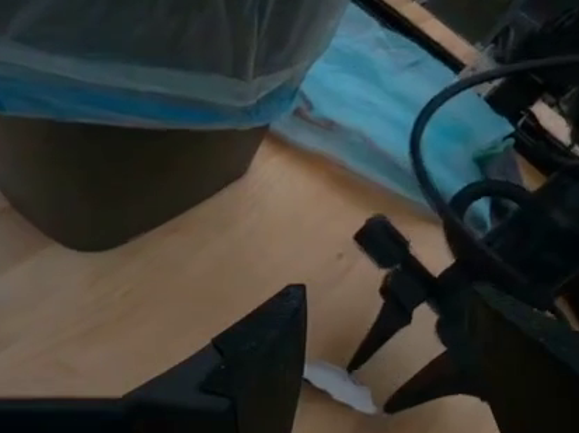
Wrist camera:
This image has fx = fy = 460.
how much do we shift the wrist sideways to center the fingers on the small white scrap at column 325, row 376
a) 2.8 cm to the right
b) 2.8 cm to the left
b
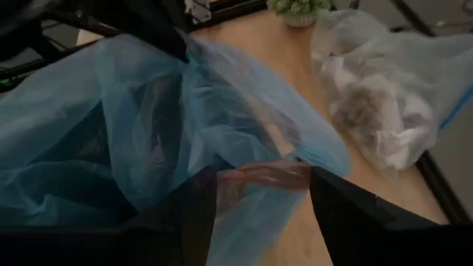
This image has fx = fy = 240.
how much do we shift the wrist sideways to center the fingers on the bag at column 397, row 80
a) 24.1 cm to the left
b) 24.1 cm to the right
b
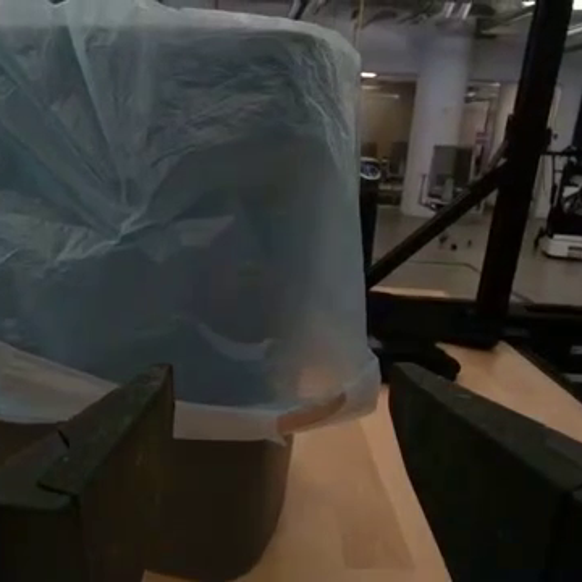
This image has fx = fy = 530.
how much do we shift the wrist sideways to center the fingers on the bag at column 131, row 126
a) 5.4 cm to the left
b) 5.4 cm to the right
a
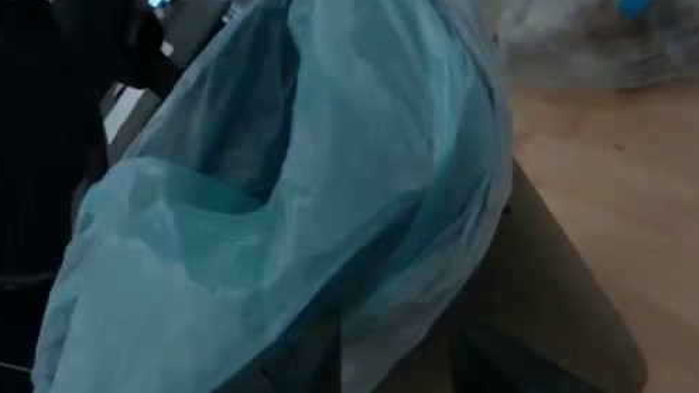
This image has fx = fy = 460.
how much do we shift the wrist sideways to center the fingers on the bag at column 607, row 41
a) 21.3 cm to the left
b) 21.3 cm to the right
b
